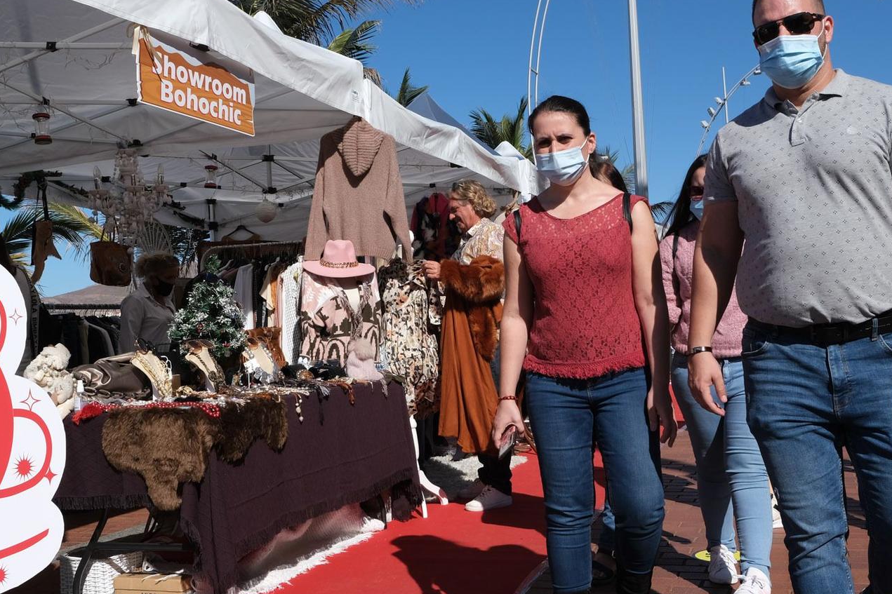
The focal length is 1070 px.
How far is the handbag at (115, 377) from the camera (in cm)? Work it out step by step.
Edges: (84, 389), (145, 375)
Physical size ~ 29.9 cm
Apparent size = sqrt((145 - 84)**2 + (389 - 375)**2) = 63 px
Distance from the camera = focal length * physical size / apparent size = 1070 * 29.9 / 63 = 507.8 cm
